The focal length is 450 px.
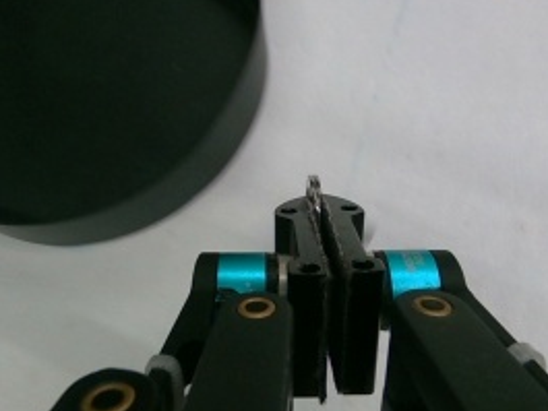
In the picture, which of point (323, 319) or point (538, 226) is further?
point (538, 226)

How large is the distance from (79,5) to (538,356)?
223 millimetres

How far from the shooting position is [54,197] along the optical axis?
0.177m

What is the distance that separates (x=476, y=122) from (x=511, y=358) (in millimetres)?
135

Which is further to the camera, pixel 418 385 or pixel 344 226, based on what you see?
pixel 344 226

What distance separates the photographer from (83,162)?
18.1 cm

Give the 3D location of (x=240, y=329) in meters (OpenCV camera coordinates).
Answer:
(-0.005, 0.018, 0.066)

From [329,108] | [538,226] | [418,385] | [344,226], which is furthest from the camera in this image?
[329,108]

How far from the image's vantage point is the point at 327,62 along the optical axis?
0.622ft

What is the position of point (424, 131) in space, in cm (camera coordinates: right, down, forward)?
(5.8, -2.9, 17.5)

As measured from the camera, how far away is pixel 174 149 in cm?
18.0

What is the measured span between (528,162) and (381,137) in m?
0.054

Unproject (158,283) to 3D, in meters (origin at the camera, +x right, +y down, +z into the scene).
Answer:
(-0.043, 0.029, 0.164)

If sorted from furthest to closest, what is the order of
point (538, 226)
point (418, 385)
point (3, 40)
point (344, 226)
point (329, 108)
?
point (3, 40)
point (329, 108)
point (538, 226)
point (344, 226)
point (418, 385)

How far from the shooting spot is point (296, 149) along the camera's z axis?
17.7cm

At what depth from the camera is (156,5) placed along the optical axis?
0.203 metres

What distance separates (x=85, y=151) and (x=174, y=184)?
56 millimetres

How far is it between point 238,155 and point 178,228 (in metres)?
0.037

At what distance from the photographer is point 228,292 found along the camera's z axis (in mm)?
86

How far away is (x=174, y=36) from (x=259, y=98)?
5.3 cm

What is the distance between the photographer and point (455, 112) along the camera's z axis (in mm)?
177

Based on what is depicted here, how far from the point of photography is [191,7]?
0.201 meters

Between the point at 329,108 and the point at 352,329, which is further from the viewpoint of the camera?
the point at 329,108
